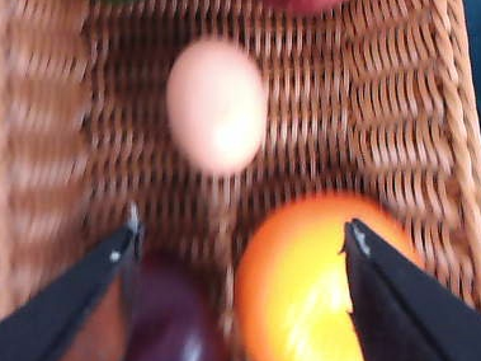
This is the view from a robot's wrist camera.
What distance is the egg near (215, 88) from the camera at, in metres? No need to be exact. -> 0.24
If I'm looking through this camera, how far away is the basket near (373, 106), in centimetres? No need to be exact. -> 28
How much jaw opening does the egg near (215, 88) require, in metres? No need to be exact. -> 0.04
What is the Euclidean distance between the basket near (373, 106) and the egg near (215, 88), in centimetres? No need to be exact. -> 8
